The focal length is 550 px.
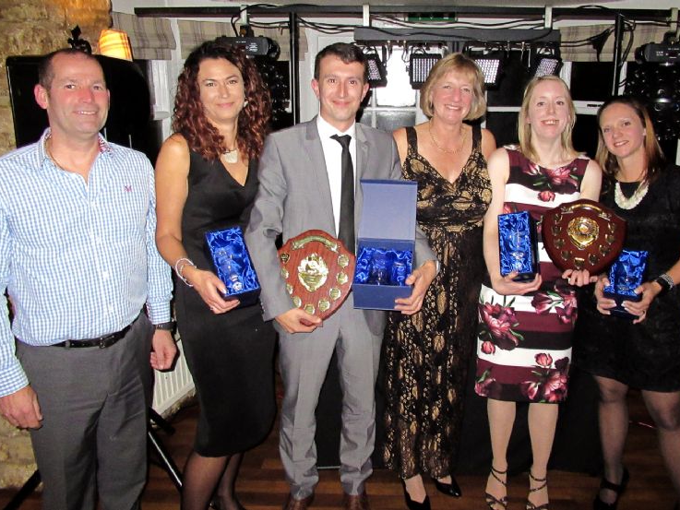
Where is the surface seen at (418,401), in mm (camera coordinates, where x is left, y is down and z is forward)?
(-331, 618, 2294)

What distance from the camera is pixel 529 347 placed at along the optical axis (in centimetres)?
219

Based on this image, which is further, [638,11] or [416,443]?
[638,11]

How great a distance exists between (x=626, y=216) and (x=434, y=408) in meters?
1.10

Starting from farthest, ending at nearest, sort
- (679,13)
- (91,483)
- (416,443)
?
1. (679,13)
2. (416,443)
3. (91,483)

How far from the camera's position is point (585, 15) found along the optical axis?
409cm

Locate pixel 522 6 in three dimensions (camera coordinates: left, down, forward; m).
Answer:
(-1.55, -2.11, 4.61)

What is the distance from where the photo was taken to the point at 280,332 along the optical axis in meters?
2.00

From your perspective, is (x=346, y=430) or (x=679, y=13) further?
(x=679, y=13)

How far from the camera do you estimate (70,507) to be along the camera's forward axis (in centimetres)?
174

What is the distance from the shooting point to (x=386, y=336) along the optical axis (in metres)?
2.29

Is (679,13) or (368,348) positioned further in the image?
(679,13)

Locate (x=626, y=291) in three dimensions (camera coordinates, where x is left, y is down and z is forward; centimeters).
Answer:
(-107, 14, 203)

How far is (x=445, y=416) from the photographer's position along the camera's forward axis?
2.33 m

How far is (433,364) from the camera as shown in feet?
7.38

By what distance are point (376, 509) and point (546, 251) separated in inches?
54.5

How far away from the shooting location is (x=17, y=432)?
2518 millimetres

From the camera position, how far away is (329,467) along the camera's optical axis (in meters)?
2.70

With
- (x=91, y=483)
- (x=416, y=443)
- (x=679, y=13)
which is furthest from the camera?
(x=679, y=13)

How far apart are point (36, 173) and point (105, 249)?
283mm

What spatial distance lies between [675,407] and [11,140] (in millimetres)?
2933

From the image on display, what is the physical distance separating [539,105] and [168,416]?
273cm

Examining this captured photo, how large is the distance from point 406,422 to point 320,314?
0.76 m
